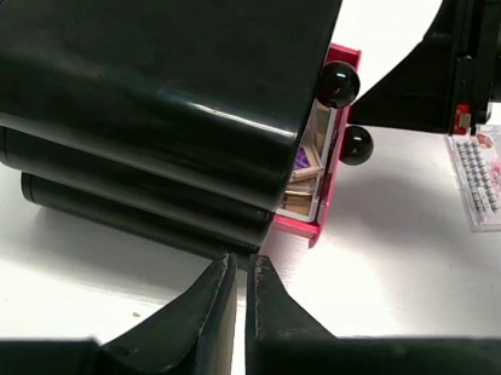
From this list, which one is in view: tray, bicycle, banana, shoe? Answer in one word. Tray
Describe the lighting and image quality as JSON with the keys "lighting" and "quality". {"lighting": "bright", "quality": "slightly soft and grainy"}
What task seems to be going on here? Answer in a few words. Handling items on a white surface
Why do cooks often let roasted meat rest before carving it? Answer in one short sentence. Resting helps the meat keep more of its juices when it is cut.
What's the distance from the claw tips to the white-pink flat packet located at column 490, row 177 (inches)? roughly 17 in
